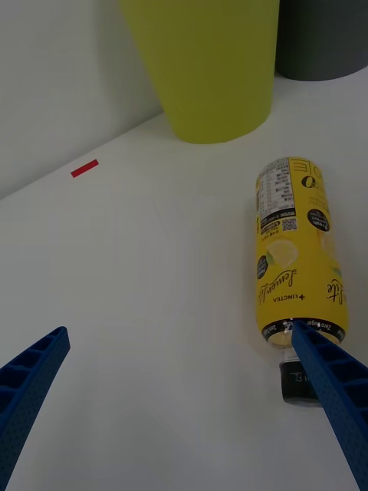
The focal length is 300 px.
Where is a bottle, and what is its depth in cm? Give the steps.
Location: (299, 261)
Edge pixels: (256, 281), (342, 280)
Span in the image = sqrt((342 - 256)^2 + (281 - 280)^2) = 86 px
Actual span ≈ 6.0 cm
Depth = focal length * actual span / span in the image = 300 * 6.0 / 86 = 20.9 cm
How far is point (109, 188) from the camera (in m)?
0.431
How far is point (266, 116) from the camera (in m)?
0.432
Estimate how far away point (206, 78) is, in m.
0.351
